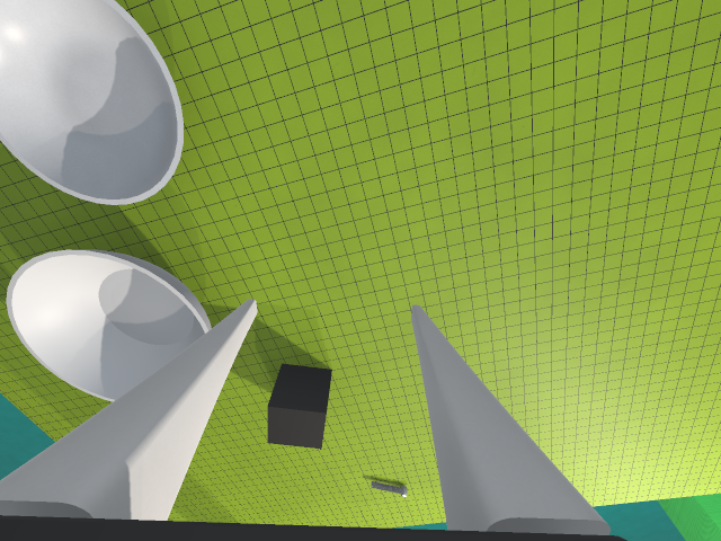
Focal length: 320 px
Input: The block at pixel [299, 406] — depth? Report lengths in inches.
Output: ~9.0 inches
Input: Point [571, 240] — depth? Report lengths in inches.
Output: ~8.1 inches
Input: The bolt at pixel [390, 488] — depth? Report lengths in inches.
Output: ~13.1 inches
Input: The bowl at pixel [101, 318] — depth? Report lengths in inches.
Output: ~9.3 inches
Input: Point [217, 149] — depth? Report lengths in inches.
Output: ~7.2 inches
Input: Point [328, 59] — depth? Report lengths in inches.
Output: ~6.4 inches
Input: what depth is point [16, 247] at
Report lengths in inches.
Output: ~8.5 inches
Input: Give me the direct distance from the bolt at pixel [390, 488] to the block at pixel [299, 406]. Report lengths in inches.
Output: ~7.1 inches
